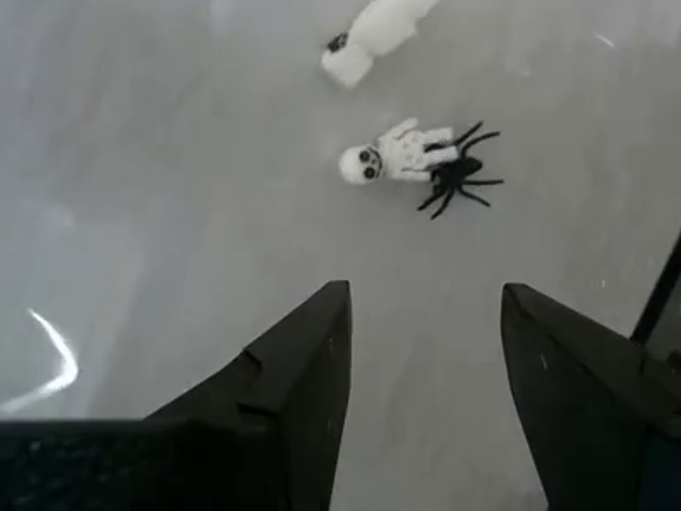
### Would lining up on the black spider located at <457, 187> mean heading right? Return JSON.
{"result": true}

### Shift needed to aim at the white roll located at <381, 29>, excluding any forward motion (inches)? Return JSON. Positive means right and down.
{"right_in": -0.4, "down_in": -2.0}

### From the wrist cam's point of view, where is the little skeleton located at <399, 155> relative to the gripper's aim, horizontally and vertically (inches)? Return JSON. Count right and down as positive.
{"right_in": -0.2, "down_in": -0.6}

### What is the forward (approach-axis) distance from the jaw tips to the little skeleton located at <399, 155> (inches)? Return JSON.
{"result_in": 2.6}

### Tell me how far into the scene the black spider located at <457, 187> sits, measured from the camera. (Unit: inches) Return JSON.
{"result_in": 7.2}

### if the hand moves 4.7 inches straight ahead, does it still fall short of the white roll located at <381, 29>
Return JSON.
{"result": false}

